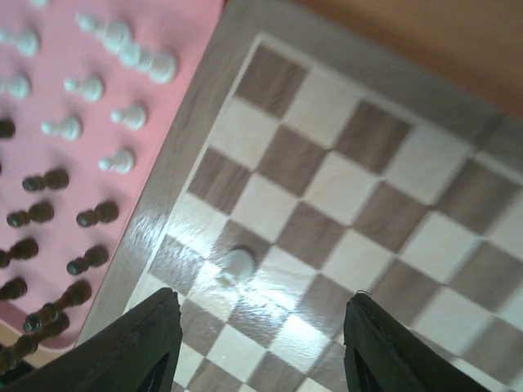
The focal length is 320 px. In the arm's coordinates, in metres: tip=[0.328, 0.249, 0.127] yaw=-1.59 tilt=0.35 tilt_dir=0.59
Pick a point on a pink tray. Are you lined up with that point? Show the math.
Pink tray: pixel (181, 26)
Where the gripper would land: (298, 232)
Error right in the image ≈ -0.075 m
Error up in the image ≈ 0.119 m
Image right, in the arm's axes = (cos(yaw), sin(yaw)) = (cos(-1.59), sin(-1.59)) = (-0.019, -1.000)
Image up, in the arm's axes = (-sin(yaw), cos(yaw)) = (1.000, -0.019)
Move = error right · image right + error up · image up = -0.075 · (-0.019, -1.000) + 0.119 · (1.000, -0.019) = (0.120, 0.073) m
Target = tip + move = (0.328, 0.249) + (0.120, 0.073) = (0.448, 0.322) m
Length of the move = √(0.120² + 0.073²) = 0.140 m
Lined up (within 0.02 m)? 0.140 ≥ 0.02, so no
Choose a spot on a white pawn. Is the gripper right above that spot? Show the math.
White pawn: pixel (120, 162)
Where the gripper would land: (298, 232)
Error right in the image ≈ -0.118 m
Error up in the image ≈ 0.036 m
Image right, in the arm's axes = (cos(yaw), sin(yaw)) = (cos(-1.59), sin(-1.59)) = (-0.019, -1.000)
Image up, in the arm's axes = (-sin(yaw), cos(yaw)) = (1.000, -0.019)
Move = error right · image right + error up · image up = -0.118 · (-0.019, -1.000) + 0.036 · (1.000, -0.019) = (0.038, 0.117) m
Target = tip + move = (0.328, 0.249) + (0.038, 0.117) = (0.366, 0.366) m
Length of the move = √(0.038² + 0.117²) = 0.123 m
Lined up (within 0.02 m)? 0.123 ≥ 0.02, so no
